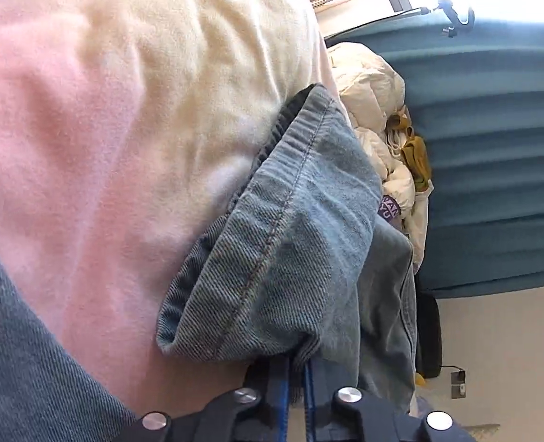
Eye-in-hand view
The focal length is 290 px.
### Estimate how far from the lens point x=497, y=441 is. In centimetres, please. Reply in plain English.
Its depth is about 81.9 cm.

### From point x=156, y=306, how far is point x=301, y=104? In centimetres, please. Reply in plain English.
Just about 15.3 cm.

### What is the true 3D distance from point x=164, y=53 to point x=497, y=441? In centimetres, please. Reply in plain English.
About 179.4 cm apart.

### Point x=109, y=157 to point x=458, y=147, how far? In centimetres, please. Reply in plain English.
Close to 146.3 cm.

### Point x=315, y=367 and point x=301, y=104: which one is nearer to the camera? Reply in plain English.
Should be point x=315, y=367.

